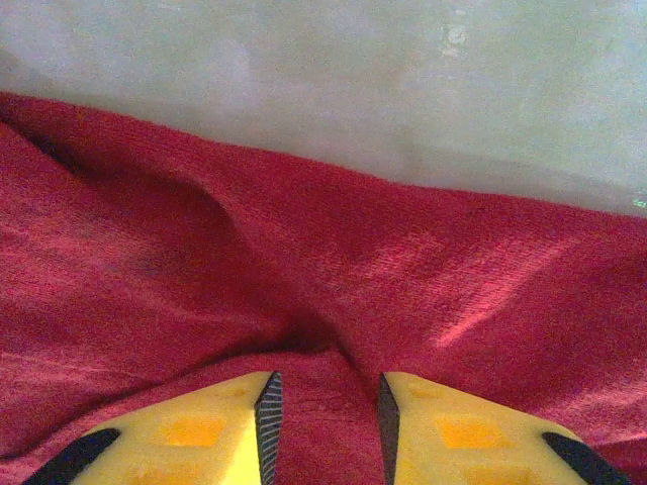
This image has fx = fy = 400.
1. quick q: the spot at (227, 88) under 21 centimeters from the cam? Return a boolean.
true
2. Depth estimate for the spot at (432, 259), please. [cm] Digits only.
8.7
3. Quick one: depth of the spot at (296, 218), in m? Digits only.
0.083
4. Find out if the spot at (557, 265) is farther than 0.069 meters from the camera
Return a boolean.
true
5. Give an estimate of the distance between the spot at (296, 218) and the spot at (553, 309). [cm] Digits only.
7.1
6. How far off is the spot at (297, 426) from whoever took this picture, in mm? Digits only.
115
